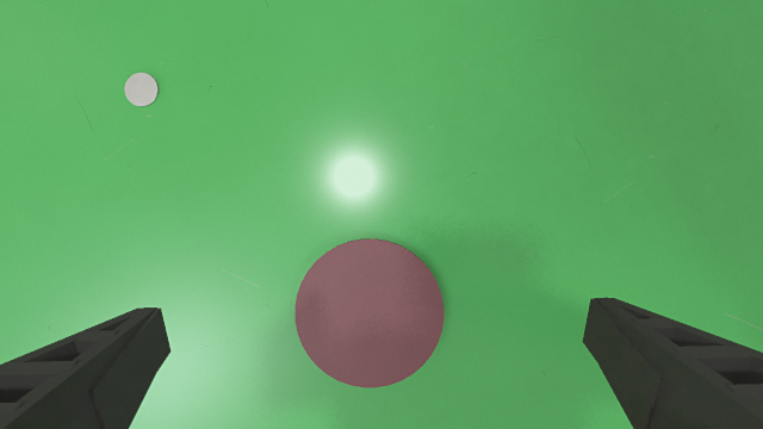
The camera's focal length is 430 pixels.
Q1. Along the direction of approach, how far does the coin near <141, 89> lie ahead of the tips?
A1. 20cm.

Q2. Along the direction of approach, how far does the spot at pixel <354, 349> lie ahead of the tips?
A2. 14cm.

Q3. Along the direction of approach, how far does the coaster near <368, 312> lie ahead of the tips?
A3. 14cm.

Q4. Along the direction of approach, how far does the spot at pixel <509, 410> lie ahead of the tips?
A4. 12cm.

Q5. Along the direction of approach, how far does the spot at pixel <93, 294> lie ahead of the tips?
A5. 16cm.

